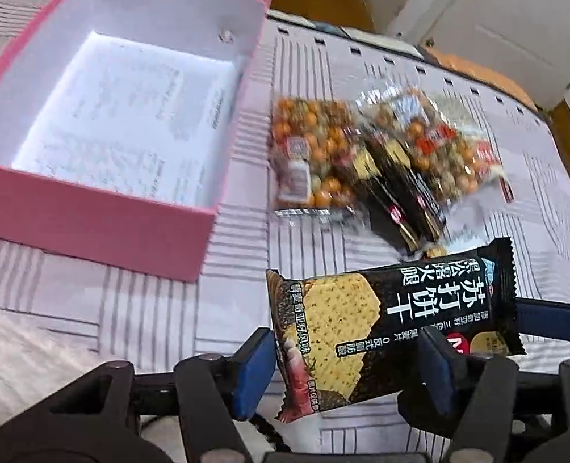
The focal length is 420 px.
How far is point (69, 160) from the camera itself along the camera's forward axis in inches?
13.71

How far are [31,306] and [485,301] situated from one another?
0.989 feet

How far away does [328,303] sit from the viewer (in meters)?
0.148

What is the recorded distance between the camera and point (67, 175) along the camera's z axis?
1.118ft

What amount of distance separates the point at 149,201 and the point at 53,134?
0.201 m

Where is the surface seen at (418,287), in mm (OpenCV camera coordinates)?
(50, 22, 155)

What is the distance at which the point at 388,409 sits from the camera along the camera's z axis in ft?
1.086

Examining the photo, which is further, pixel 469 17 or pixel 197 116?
pixel 469 17

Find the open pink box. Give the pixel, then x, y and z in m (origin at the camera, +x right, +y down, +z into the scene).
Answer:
(84,206), at (-0.126, -0.015, 0.244)

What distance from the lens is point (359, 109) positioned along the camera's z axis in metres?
0.442

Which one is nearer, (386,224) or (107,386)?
(107,386)

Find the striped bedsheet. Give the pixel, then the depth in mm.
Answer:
[55,286], 293 mm

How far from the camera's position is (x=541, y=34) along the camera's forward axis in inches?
52.26

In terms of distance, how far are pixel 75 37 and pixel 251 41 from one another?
0.199 meters

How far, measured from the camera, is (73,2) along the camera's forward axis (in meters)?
0.339

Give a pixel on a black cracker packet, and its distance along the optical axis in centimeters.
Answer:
(385, 325), 14.9 centimeters

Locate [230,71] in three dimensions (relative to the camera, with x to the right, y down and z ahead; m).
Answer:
(-0.066, -0.181, 0.460)

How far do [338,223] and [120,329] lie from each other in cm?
22.3

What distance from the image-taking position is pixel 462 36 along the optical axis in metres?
1.381
